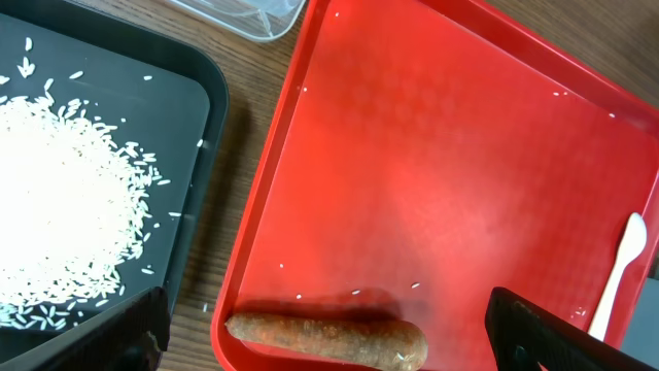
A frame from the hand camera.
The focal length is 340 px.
Is the gripper on the left-hand side of the white spoon at (634, 237)? (yes/no)

Yes

In camera depth, does carrying the white spoon at (634, 237) to the black tray at (172, 107) take it farther from the lens or closer to the lens?

Closer

Is the offset between the black tray at (172, 107) and the gripper's pointing line at most 2 in? (yes/no)

No

Picture-wise, is the black tray at (172, 107) up or down from the white spoon at (634, 237)?

Up

